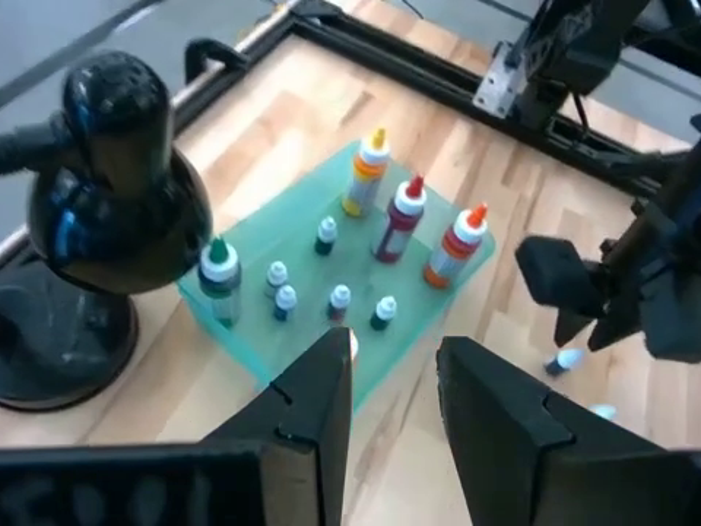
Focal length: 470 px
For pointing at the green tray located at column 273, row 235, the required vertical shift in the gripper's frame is down.
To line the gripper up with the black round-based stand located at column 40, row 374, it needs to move 25.2 cm left.
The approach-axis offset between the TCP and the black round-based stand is 21.0 cm.
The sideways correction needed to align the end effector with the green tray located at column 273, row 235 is 9.9 cm left.
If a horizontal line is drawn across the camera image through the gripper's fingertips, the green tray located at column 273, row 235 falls above it.
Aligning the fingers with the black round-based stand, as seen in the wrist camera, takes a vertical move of 14.3 cm down.
